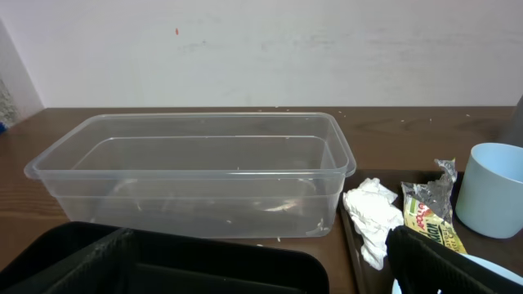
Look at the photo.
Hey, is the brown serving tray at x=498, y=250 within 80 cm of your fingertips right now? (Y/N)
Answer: Y
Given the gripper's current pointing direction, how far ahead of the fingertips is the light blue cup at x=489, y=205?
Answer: 14.3 cm
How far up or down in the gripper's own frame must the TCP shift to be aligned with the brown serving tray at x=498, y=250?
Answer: 14.5 cm down
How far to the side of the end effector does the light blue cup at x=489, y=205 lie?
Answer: 22.9 cm to the right
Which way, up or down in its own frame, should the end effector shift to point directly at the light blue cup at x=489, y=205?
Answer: down
